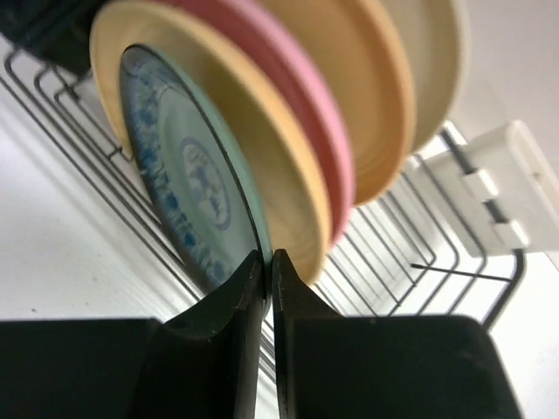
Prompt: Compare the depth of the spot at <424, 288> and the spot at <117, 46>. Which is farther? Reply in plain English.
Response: I think the spot at <424, 288>.

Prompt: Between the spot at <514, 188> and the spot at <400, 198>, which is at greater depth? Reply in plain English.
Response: The spot at <400, 198>.

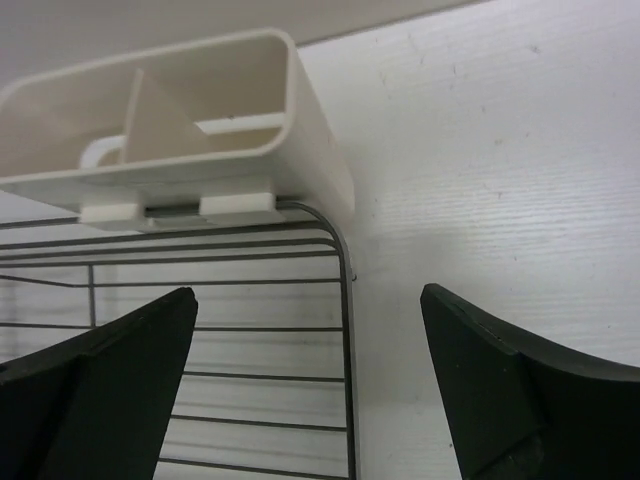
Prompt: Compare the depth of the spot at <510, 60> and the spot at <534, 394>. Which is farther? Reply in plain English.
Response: I think the spot at <510, 60>.

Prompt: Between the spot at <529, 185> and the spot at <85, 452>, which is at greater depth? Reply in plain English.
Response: The spot at <529, 185>.

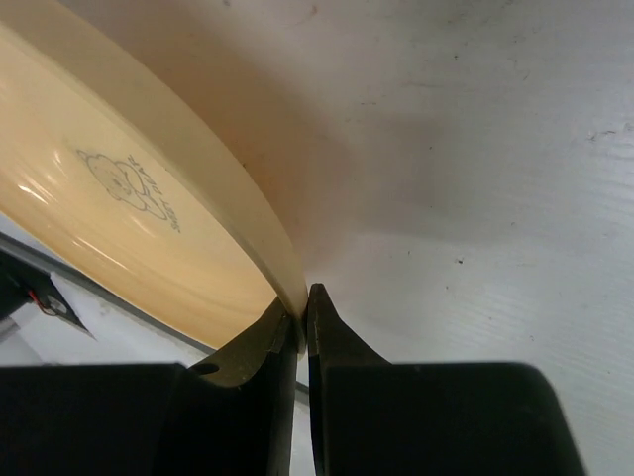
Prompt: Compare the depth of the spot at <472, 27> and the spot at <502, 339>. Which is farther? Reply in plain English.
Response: I think the spot at <502, 339>.

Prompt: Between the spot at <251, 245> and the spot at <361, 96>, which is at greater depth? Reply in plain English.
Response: The spot at <361, 96>.

